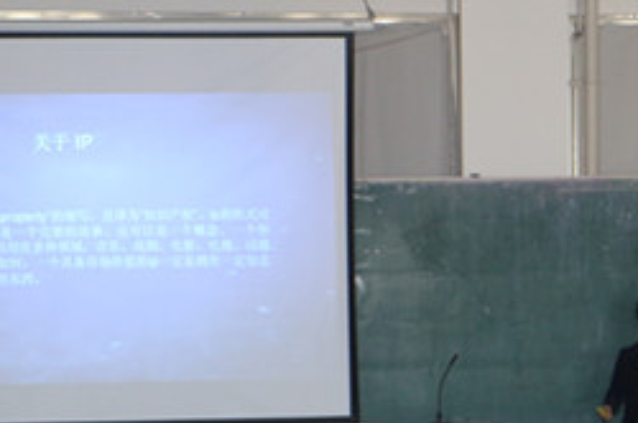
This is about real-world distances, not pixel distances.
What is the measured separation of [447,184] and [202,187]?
1.20 metres

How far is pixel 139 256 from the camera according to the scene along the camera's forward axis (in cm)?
882

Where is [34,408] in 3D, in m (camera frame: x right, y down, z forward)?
(-1.36, 0.95, 8.75)

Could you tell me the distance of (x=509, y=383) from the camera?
29.0 ft

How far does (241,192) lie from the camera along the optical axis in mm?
8810

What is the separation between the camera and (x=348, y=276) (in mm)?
8814

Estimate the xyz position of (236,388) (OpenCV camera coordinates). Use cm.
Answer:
(-40, 87, 881)

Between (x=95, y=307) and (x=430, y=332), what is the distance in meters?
1.63

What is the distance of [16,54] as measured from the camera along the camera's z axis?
879 centimetres

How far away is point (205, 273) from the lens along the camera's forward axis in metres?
8.83

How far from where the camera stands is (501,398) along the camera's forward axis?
8.83 m

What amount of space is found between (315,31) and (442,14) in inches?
34.0

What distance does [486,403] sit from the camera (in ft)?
29.0

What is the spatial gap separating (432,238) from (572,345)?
0.88 m

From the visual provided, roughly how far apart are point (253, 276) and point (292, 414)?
0.70 m

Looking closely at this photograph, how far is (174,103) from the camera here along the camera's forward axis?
28.9ft

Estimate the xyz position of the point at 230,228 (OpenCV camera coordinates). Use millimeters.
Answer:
(-426, 82, 8814)

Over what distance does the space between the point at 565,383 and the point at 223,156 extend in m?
2.02
